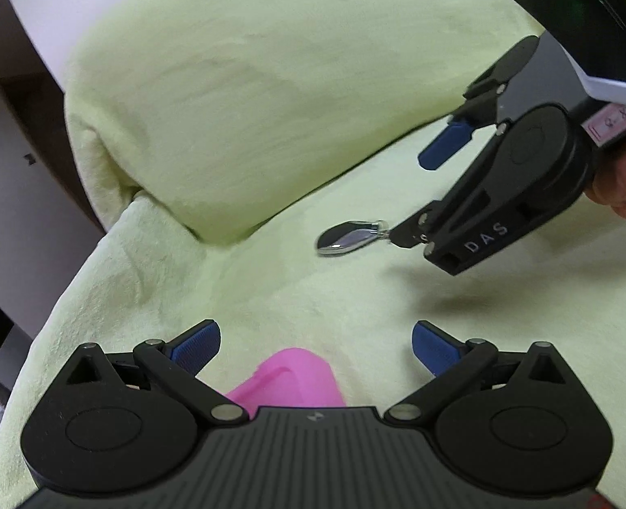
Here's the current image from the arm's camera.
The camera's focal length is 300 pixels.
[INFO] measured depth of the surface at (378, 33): 318 mm.
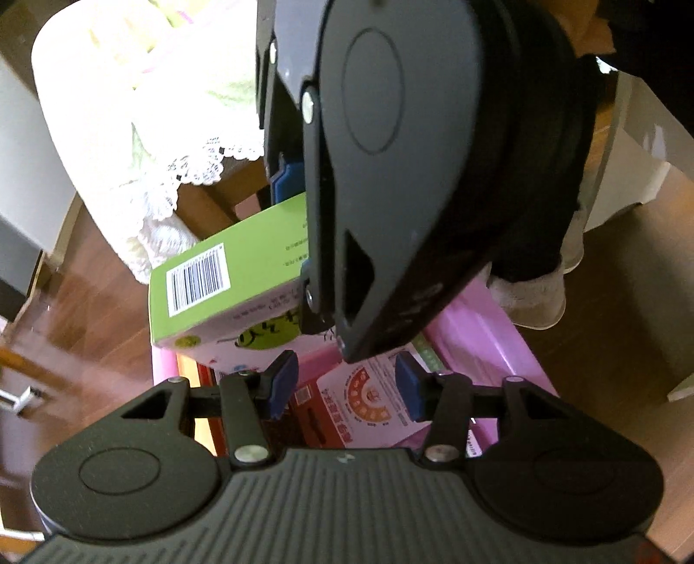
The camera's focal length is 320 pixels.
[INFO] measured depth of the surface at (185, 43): 246 mm.
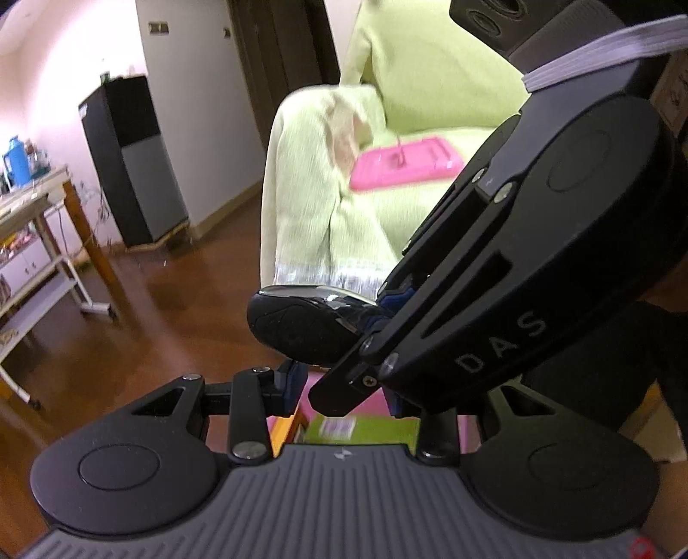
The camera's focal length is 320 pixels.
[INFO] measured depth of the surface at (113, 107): 1051 mm.
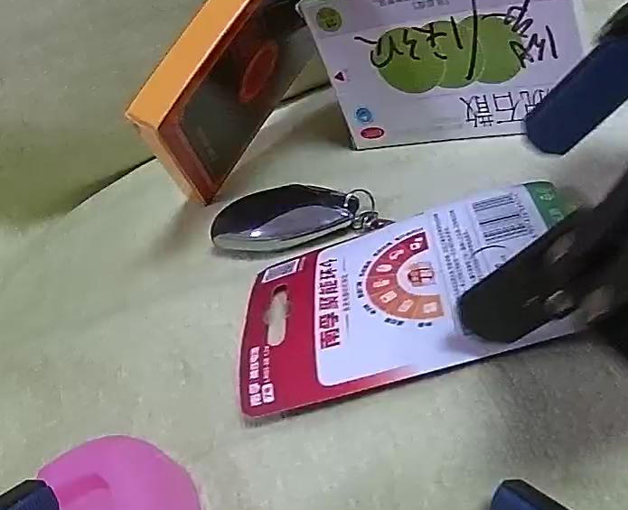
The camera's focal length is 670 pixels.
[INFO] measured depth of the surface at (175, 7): 378 mm.
